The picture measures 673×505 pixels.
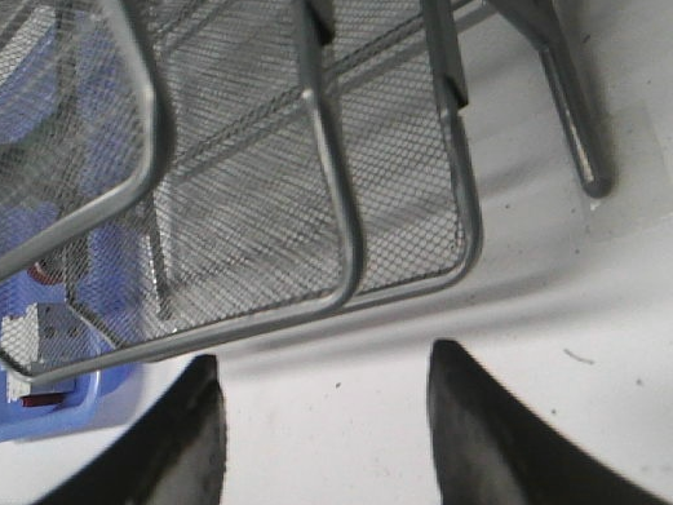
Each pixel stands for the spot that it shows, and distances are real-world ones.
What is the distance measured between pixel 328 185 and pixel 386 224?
5.89 inches

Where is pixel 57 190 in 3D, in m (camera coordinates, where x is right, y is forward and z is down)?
(-0.075, 0.170, -0.017)

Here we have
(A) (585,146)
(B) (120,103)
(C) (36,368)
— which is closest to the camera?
(B) (120,103)

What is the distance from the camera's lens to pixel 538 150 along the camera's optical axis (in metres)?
0.246

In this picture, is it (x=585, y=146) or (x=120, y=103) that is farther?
(x=585, y=146)

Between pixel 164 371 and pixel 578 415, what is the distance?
0.920 ft

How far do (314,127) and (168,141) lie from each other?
3.5 cm

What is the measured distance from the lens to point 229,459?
35.9 cm

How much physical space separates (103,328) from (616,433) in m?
0.246

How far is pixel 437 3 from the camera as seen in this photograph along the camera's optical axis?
0.196 metres

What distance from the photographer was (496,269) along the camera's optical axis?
25.4 cm

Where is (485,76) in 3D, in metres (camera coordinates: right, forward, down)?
(0.062, 0.265, -0.073)

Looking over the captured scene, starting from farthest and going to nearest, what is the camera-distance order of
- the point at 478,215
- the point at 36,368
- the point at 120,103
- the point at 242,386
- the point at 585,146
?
the point at 242,386 → the point at 36,368 → the point at 585,146 → the point at 478,215 → the point at 120,103

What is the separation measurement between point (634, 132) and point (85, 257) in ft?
0.961

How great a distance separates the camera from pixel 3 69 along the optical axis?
0.779 ft

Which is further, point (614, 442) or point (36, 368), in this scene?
point (36, 368)

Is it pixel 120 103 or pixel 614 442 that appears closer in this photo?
pixel 120 103

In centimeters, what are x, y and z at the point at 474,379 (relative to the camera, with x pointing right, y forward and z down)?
(2.1, 9.9, 1.9)

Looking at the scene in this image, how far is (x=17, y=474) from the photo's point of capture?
1.821 ft

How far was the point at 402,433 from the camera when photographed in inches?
11.00

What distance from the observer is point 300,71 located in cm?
14.9

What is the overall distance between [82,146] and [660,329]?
185 millimetres

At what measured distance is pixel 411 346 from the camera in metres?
0.280
